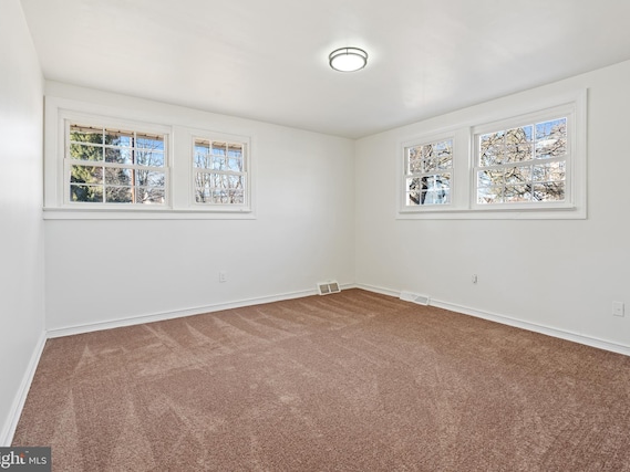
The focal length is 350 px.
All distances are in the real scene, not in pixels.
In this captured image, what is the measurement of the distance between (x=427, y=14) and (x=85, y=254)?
3868 mm

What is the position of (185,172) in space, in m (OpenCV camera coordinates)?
(-1.59, -0.78, 4.36)

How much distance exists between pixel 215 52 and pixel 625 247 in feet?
12.9

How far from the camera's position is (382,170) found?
18.0 feet

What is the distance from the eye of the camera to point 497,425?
76.6 inches

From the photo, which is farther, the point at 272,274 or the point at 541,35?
the point at 272,274

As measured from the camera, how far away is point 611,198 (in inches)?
120

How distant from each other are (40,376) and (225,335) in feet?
4.78

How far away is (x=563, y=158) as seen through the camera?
3426mm

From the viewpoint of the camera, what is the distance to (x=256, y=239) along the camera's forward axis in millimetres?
4925

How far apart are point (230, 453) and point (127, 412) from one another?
32.4 inches

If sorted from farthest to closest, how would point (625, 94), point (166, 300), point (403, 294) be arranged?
1. point (403, 294)
2. point (166, 300)
3. point (625, 94)

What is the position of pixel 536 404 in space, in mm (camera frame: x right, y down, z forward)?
(1416, 1075, 2162)

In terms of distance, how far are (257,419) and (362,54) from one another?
9.26 feet

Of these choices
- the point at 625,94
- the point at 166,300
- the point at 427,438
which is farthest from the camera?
the point at 166,300

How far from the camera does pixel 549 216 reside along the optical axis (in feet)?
11.4

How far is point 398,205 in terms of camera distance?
17.0ft

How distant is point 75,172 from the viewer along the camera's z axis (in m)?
3.78

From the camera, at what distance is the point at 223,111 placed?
4462 millimetres

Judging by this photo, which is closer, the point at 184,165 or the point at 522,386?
the point at 522,386

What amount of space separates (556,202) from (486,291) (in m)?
1.24

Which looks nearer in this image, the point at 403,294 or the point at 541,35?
the point at 541,35

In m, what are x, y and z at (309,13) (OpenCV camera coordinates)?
(-0.03, -1.52, 2.37)
